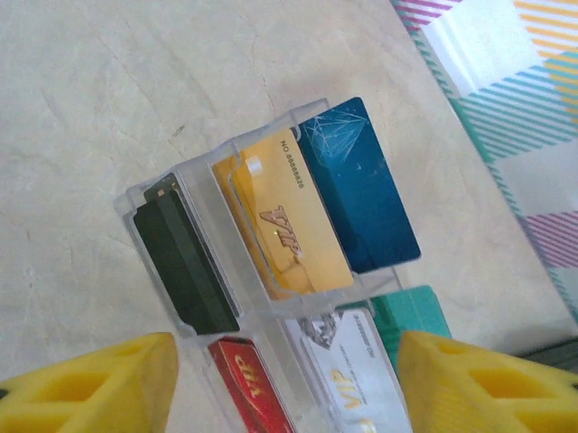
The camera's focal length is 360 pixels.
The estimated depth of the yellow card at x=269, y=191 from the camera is 18.6cm.
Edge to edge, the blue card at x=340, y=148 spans 3.6cm.
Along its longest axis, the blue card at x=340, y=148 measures 8.4cm.
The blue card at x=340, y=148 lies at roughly 17.6cm from the camera.
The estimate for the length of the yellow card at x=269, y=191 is 8.4cm.
